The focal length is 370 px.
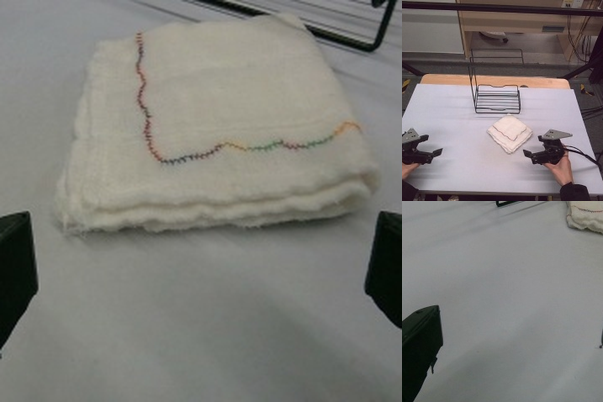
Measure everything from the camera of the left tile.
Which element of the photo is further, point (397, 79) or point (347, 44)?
point (347, 44)

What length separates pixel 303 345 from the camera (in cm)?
13.1

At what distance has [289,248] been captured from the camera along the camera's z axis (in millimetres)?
154

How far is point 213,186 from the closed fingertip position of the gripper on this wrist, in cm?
4.4

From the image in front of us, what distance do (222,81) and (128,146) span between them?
6.2 cm

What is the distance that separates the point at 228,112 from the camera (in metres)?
0.178

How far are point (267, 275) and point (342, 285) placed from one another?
0.028 meters

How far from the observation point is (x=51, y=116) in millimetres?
216

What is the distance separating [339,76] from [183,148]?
0.357ft

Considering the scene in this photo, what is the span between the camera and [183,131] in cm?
17.5

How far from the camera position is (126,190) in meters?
0.158

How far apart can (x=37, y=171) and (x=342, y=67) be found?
183 mm

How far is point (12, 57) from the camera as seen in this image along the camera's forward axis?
259 millimetres

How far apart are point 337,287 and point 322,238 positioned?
21mm

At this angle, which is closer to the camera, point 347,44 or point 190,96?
point 190,96

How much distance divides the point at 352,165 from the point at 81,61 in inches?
7.56

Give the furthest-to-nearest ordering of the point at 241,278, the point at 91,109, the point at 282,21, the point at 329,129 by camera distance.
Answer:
the point at 282,21
the point at 91,109
the point at 329,129
the point at 241,278

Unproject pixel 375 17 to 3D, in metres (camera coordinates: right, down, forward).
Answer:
(0.113, -0.119, 0.246)

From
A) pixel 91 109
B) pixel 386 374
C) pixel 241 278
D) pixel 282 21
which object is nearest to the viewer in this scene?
pixel 386 374

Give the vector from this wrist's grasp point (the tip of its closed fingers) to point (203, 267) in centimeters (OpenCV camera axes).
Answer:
(0.3, 2.1, 3.8)

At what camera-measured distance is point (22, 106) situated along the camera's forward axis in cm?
22.4

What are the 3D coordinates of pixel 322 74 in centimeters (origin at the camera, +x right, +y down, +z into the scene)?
(6.1, -6.4, 19.1)

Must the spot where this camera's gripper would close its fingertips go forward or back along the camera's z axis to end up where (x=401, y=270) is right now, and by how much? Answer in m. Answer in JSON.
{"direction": "back", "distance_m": 0.028}

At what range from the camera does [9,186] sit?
0.184 metres

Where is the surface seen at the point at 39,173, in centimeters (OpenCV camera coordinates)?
(-8.7, -1.5, 18.9)

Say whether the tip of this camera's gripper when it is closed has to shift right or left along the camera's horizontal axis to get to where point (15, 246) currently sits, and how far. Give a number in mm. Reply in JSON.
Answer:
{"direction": "left", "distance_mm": 39}

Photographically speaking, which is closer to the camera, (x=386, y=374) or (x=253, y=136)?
(x=386, y=374)
